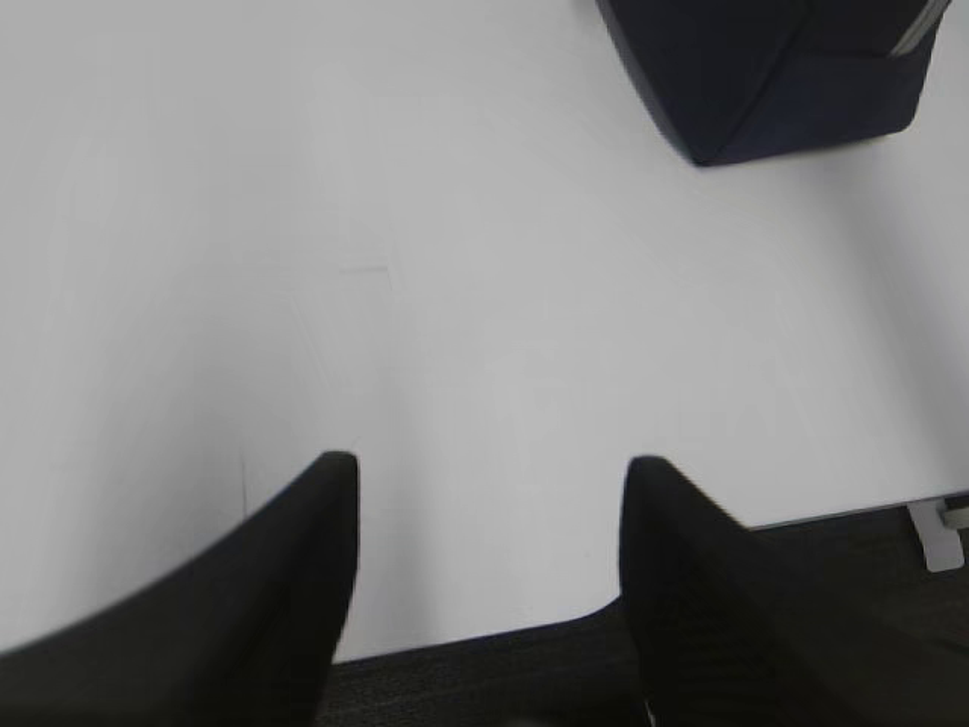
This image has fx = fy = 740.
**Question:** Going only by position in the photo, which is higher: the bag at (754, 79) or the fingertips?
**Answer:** the bag at (754, 79)

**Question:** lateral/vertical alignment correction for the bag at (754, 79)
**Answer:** 139 mm to the right / 58 mm up

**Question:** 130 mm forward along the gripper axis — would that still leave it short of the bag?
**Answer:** yes

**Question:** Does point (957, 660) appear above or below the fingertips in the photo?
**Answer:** below

